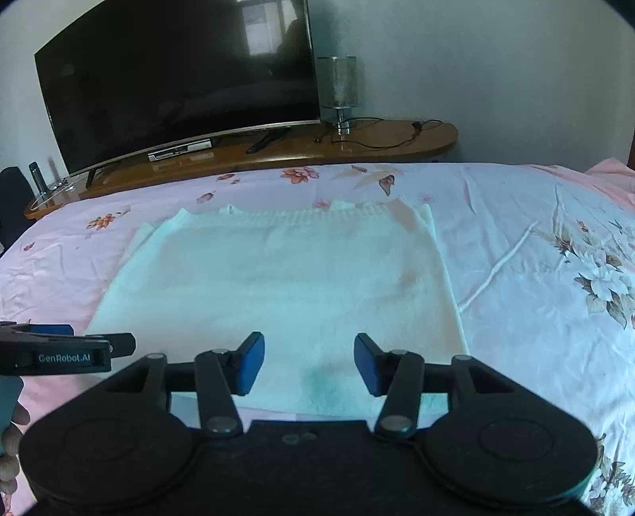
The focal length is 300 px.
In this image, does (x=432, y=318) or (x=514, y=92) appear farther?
(x=514, y=92)

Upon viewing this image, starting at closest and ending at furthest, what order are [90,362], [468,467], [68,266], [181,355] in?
[468,467] → [90,362] → [181,355] → [68,266]

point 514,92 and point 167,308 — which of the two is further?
point 514,92

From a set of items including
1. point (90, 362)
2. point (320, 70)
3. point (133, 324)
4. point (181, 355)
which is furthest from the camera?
point (320, 70)

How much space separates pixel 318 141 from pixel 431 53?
1.987 ft

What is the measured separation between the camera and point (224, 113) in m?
0.850

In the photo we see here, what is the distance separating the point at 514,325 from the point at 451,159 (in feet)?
3.616

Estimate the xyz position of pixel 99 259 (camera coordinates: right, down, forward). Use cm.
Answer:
(-33.0, -1.5, 37.2)

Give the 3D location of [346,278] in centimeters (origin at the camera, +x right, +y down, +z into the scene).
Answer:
(3.4, 0.9, 29.1)

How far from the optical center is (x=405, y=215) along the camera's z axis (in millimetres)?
339

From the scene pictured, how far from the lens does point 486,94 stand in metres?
0.894

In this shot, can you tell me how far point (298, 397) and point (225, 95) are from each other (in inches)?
36.58

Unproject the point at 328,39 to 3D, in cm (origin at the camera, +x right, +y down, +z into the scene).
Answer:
(5.9, -85.1, 85.2)

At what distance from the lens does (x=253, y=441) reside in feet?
0.169

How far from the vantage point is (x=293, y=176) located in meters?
0.491

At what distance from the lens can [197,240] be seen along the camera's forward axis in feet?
1.198

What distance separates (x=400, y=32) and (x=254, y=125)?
2.168 feet

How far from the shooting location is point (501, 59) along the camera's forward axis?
30.61 inches

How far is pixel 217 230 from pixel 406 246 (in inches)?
9.40

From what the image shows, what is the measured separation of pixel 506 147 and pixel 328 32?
0.886m

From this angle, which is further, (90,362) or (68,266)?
(68,266)

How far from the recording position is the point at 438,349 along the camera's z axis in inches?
8.42

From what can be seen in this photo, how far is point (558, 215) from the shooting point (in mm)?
343
